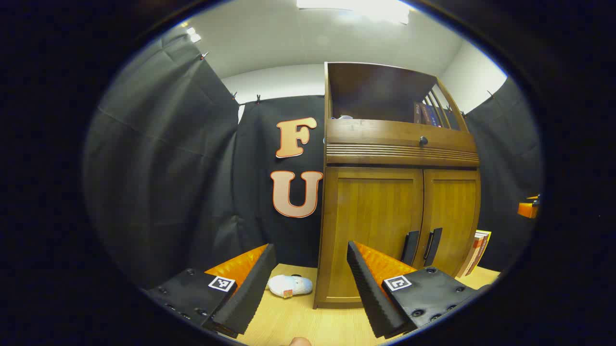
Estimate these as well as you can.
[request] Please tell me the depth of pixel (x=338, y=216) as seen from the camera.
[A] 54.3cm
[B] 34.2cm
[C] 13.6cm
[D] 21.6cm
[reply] B
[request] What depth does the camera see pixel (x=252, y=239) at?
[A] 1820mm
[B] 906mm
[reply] B
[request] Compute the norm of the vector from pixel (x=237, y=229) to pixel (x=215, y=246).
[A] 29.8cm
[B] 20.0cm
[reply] B
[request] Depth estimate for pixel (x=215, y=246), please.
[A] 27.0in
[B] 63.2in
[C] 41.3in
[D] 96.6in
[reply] A
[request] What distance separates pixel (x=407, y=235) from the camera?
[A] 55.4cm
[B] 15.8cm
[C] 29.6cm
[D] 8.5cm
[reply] C
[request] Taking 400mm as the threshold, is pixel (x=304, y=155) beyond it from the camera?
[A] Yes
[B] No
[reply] A
